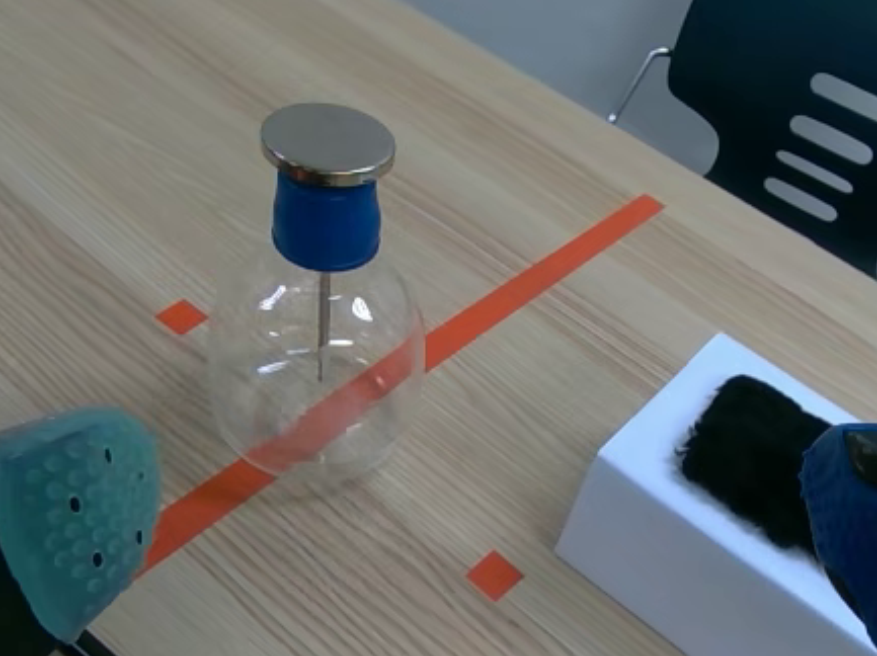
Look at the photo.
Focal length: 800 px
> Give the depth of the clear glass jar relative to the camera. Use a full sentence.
From the lens, the clear glass jar is about 309 mm away.
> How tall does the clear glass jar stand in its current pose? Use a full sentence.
As it sits, the clear glass jar is 153 mm tall.
